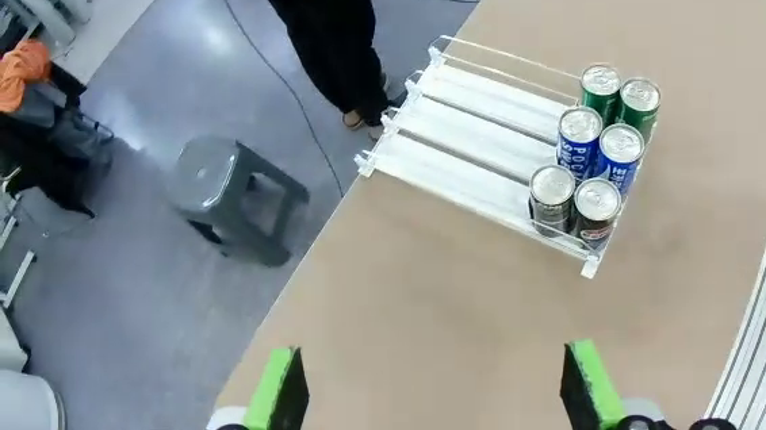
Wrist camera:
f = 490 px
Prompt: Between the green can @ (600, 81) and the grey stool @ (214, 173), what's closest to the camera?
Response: green can

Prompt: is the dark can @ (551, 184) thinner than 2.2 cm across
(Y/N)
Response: N.

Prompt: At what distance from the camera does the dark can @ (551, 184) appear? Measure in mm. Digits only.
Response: 545

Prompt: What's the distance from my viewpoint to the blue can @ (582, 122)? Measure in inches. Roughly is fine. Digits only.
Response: 22

